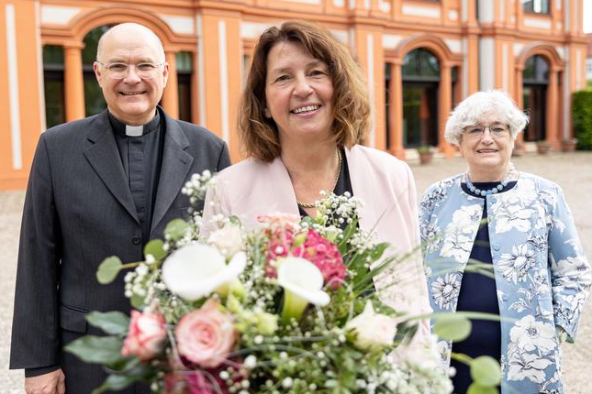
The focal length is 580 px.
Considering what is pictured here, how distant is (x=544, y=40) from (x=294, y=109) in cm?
2555

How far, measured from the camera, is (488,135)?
9.20ft

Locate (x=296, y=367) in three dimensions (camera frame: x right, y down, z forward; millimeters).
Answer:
(2, 309, 1063)

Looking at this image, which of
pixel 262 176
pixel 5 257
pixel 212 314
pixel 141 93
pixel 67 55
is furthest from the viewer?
pixel 67 55

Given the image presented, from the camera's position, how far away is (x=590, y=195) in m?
12.6

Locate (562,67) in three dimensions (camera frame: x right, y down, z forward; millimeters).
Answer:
(11423, -5577, 25061)

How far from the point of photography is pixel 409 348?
1.34m

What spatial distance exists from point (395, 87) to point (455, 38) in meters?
3.54

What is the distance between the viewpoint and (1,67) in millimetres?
13527

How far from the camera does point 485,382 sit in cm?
101

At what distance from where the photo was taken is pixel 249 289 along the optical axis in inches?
45.5

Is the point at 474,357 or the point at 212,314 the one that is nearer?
the point at 212,314

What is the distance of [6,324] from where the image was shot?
538cm

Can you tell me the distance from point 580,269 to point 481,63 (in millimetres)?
21592

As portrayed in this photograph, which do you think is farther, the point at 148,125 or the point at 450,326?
the point at 148,125

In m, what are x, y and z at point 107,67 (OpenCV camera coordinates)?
(-0.76, -0.52, 2.34)

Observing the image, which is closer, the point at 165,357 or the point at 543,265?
the point at 165,357

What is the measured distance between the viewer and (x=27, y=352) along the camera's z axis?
85.7 inches

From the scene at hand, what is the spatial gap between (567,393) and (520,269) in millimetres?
1820

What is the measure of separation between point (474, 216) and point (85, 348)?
6.80ft

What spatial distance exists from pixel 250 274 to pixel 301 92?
83 centimetres

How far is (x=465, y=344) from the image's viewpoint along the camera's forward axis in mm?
2649

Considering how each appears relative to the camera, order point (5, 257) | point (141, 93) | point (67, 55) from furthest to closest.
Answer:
point (67, 55)
point (5, 257)
point (141, 93)
